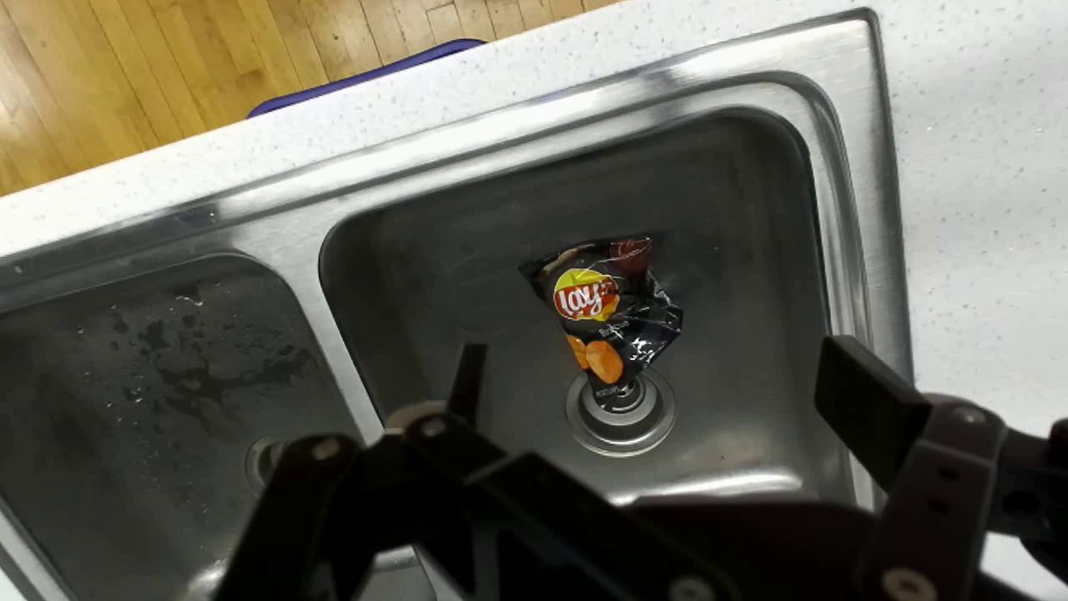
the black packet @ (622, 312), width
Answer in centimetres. Just about 10 centimetres.
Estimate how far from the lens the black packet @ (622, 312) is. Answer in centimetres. Approximately 54 centimetres.
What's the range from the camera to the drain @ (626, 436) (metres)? About 0.65 metres.
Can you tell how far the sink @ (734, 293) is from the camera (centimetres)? The camera is 57 centimetres from the sink @ (734, 293).
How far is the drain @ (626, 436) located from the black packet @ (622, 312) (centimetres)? Somewhere around 18 centimetres.
